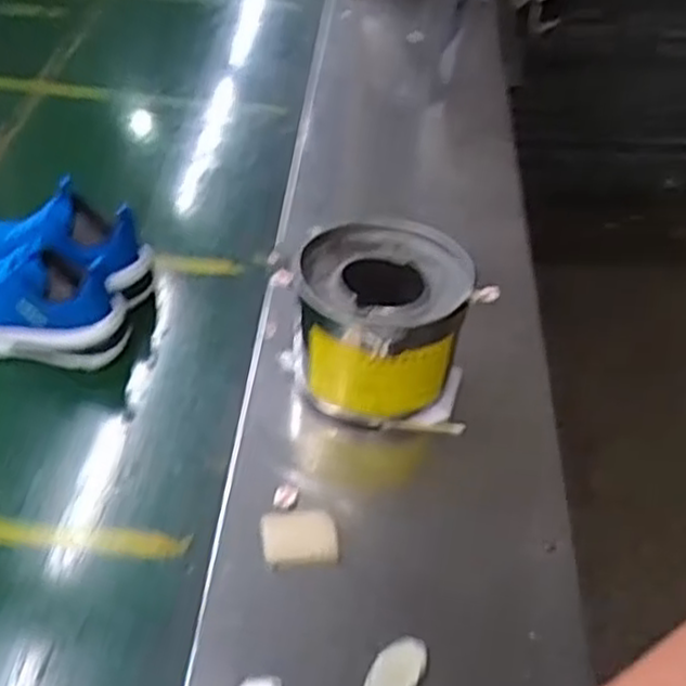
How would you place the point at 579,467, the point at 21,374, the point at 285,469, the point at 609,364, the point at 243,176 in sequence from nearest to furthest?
1. the point at 285,469
2. the point at 21,374
3. the point at 243,176
4. the point at 579,467
5. the point at 609,364

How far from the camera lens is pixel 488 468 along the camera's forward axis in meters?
0.67

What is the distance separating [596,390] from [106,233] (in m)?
1.33

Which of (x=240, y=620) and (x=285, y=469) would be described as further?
(x=285, y=469)

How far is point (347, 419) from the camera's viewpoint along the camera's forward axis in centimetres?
68.5

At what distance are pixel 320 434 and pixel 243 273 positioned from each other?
253mm

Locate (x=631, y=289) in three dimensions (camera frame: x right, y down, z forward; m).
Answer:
(0.674, -0.123, 1.943)

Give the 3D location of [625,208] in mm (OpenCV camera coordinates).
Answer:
(653, -309, 1925)

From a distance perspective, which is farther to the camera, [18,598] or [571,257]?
[571,257]

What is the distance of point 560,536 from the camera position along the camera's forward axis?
2.018ft

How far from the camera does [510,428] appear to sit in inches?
27.68

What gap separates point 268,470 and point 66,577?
6.70 inches

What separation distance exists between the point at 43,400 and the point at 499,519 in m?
0.45

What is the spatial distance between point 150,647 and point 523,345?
1.361 feet

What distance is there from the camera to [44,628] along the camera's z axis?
0.55 meters

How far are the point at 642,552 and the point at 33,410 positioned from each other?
45.08 inches

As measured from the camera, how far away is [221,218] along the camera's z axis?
1.10 meters

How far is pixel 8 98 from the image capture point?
113.0cm

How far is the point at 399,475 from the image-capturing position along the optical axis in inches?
25.92

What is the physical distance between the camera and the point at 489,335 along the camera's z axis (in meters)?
0.75

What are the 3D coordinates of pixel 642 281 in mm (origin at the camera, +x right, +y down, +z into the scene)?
(699, -143, 1942)

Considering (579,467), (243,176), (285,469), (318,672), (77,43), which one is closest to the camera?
(318,672)

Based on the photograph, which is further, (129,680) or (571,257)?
(571,257)
